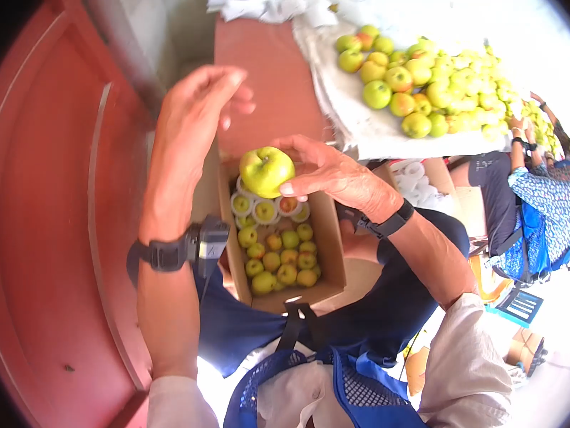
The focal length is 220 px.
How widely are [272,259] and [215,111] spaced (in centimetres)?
58.5

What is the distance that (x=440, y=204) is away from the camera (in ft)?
2.107

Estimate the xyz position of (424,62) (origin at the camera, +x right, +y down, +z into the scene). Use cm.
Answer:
(34.1, -38.6, 36.3)

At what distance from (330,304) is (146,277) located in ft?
2.310

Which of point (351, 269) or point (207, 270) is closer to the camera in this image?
point (207, 270)

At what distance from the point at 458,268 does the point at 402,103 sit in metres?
0.361

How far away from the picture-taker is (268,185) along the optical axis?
10.63 inches

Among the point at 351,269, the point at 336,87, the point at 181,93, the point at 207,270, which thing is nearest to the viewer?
the point at 181,93

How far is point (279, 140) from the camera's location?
0.294m

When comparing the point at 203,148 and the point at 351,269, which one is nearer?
the point at 203,148

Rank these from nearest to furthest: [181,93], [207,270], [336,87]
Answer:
[181,93], [207,270], [336,87]

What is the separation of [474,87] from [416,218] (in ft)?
2.217

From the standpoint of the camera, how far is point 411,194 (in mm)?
663

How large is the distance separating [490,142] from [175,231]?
2.882ft

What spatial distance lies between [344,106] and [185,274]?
42.3 centimetres

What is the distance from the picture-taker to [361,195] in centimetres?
26.2

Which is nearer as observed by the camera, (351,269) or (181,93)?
(181,93)

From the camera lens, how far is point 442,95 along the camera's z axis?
35.3 centimetres

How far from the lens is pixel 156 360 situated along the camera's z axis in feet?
0.683

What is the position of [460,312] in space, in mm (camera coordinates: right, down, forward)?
(251, 140, 212)

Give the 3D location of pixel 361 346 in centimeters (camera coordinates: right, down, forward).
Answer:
(16.0, 27.8, 37.8)

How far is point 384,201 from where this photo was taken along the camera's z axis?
26.4 centimetres

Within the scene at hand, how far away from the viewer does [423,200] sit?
657mm
